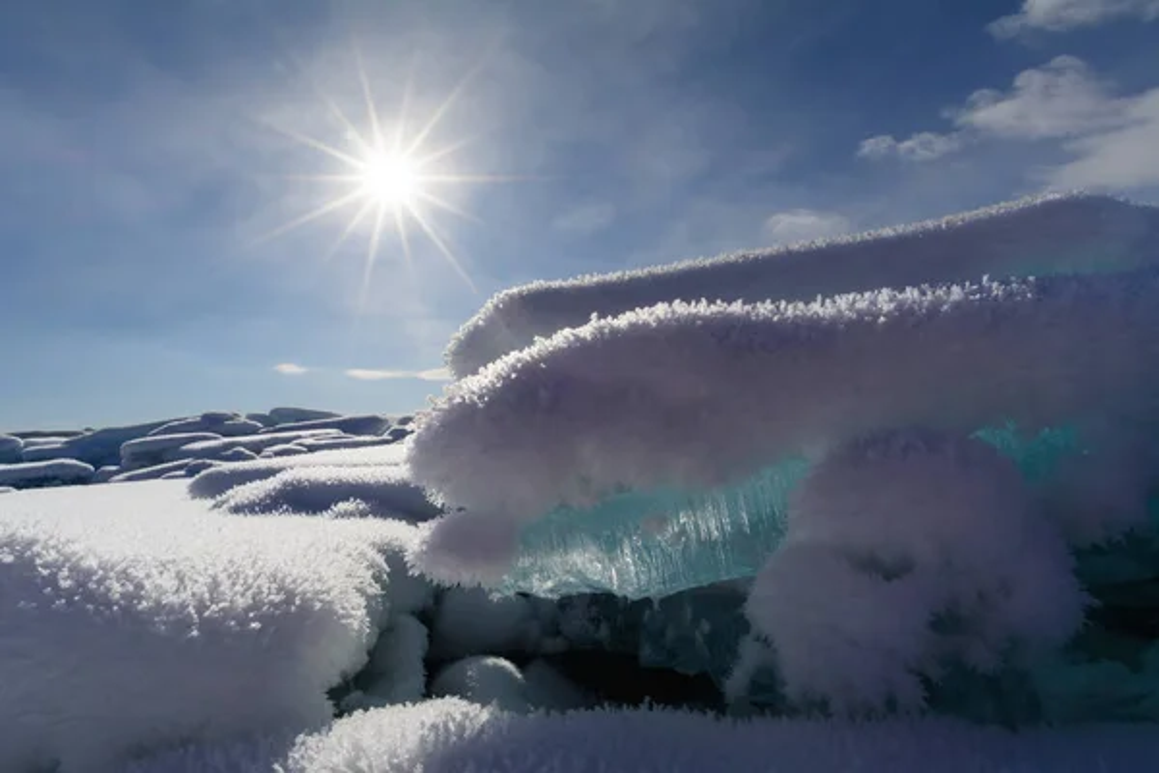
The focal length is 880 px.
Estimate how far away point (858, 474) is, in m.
1.174
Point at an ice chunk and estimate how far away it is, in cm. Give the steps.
Location: (333, 491)
Opposite edges: (219, 497), (425, 493)
Size in the image = √((425 − 219)² + (497 − 493)²) = 206 px
True size ≈ 55.0 cm
Distance = focal length × true size ÷ size in the image = 880 × 55.0 ÷ 206 = 235.0 cm
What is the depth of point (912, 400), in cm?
121.5
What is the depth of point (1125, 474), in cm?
120.9
